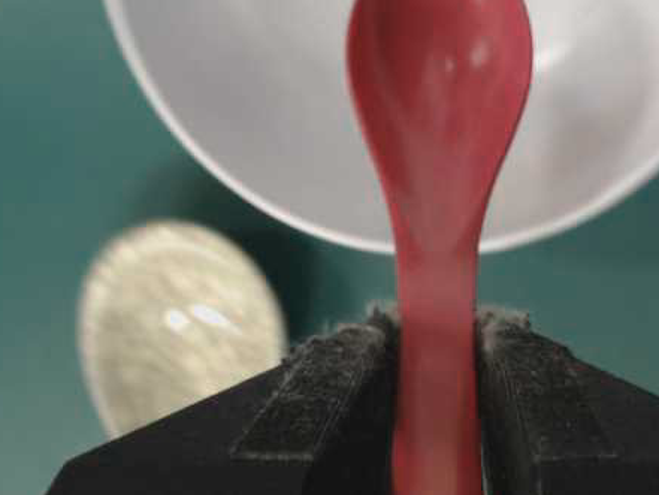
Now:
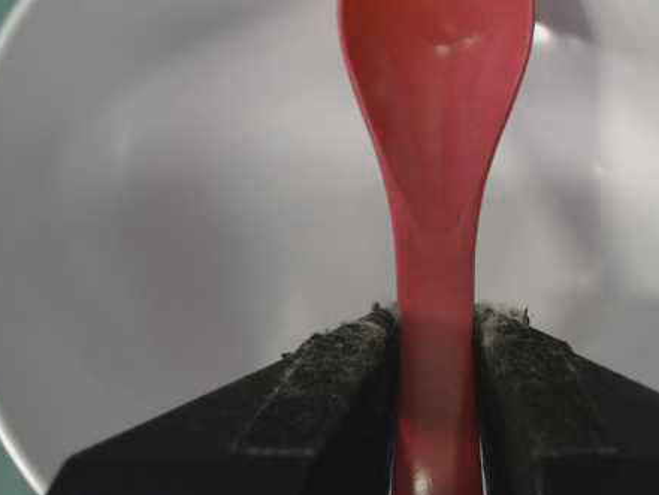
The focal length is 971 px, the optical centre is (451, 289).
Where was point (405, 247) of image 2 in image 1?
moved
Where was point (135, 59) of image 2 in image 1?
out of view
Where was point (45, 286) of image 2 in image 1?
out of view
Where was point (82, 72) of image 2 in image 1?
out of view
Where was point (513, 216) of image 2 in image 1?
out of view
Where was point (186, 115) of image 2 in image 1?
out of view
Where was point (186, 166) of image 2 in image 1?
out of view
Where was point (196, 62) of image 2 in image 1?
out of view
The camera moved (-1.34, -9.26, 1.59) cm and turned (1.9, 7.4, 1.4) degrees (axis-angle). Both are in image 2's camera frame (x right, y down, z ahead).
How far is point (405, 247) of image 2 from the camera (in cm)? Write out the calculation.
Same point in image 1: it moved, so can't triangulate
Depth by eye: about 16.2 cm
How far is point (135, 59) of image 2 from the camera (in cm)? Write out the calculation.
Same point in image 1: out of view, so can't triangulate
Depth by eye: about 18.8 cm
